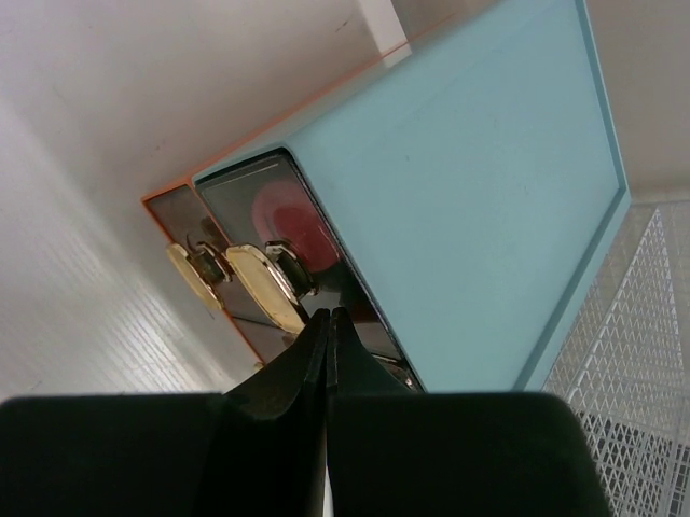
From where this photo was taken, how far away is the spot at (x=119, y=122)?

21.7 cm

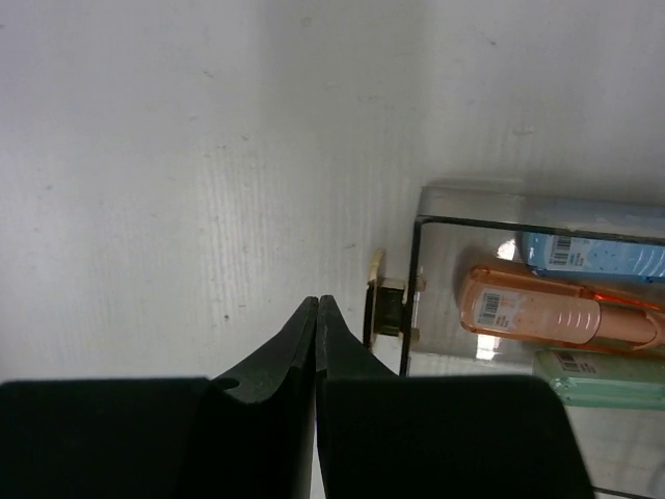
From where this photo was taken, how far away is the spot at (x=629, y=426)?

18.0 cm

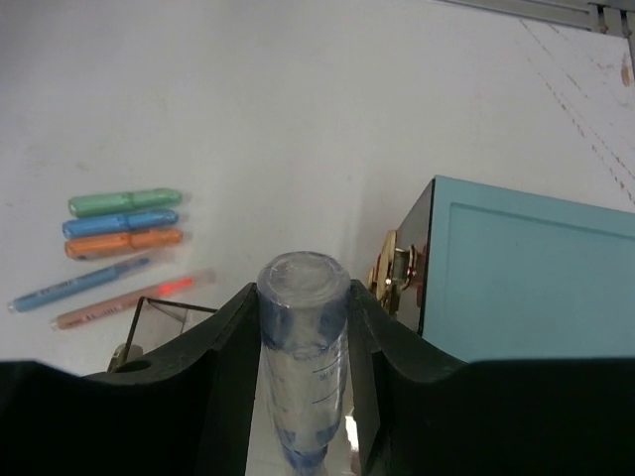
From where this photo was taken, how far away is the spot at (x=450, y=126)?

38.7 cm

